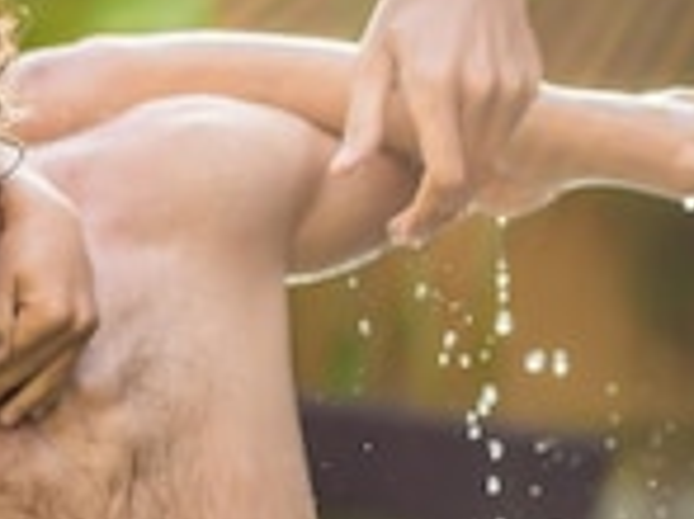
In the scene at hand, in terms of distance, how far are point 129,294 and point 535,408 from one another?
281 inches

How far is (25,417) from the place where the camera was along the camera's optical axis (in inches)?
129

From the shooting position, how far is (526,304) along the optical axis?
10.6 m

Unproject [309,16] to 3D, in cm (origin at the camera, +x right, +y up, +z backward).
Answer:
(-8, 55, -1024)

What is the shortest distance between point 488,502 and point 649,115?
355cm

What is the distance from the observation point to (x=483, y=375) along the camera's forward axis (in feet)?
34.9

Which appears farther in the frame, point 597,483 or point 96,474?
point 597,483

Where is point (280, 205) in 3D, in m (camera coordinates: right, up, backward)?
(-0.05, 0.04, -3.52)

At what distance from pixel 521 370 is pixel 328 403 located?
10.9 ft

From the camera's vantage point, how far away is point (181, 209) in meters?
3.45

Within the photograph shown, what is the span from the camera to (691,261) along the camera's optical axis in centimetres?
1028

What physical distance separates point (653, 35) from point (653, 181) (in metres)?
6.81

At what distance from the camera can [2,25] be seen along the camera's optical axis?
3317 millimetres

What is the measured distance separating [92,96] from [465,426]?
3.50 meters

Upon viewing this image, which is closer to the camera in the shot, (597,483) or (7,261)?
(7,261)

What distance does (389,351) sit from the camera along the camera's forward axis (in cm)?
1001

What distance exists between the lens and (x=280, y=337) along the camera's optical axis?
3.51 metres

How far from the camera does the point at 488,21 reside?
3.33 metres

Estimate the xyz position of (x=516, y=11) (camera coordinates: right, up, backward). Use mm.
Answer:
(125, 183, -3373)

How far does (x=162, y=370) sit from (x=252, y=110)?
0.29 m
